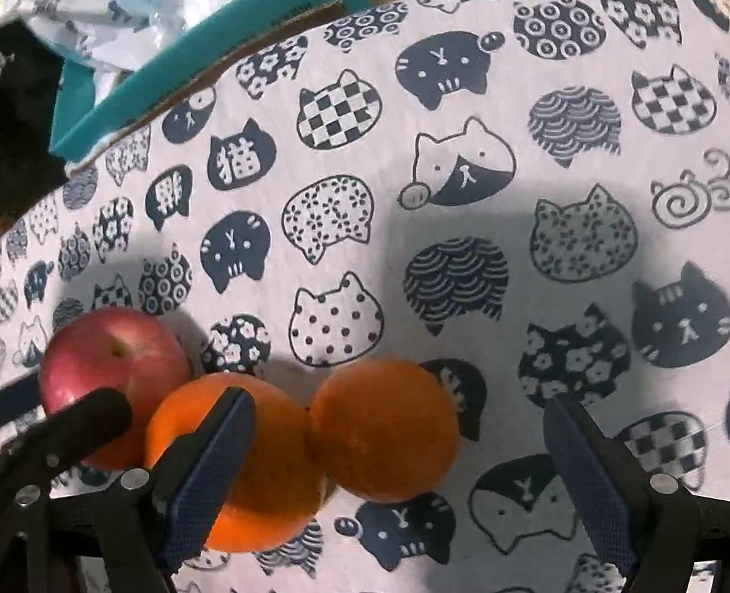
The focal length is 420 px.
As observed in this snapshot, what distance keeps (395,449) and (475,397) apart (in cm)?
4.5

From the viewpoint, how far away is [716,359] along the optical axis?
0.344ft

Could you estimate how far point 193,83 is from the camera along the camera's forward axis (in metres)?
0.320

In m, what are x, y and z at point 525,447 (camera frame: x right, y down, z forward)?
(0.055, 0.053, 0.131)

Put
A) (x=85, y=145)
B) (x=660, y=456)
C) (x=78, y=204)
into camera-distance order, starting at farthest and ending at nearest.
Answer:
(x=85, y=145), (x=78, y=204), (x=660, y=456)

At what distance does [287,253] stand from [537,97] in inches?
4.92

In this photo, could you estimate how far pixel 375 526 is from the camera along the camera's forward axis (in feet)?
0.468

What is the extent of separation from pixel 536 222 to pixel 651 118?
7.0 centimetres

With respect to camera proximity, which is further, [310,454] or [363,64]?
[363,64]

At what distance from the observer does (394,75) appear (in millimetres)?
159

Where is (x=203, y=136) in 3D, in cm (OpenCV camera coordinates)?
(-8.4, -8.1, 19.1)

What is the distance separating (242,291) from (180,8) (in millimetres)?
321

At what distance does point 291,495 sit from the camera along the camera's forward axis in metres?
0.119

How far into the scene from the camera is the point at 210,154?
0.624 feet

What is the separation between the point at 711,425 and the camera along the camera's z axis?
0.332 ft

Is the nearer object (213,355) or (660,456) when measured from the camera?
(660,456)

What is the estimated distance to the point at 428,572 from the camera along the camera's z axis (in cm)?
13.0

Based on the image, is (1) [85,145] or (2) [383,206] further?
(1) [85,145]

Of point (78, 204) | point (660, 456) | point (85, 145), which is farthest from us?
point (85, 145)

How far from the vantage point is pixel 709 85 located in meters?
0.113

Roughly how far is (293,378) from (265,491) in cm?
5.9

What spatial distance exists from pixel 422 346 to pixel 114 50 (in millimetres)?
434

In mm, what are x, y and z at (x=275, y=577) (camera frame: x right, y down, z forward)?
(-42, 123, 150)
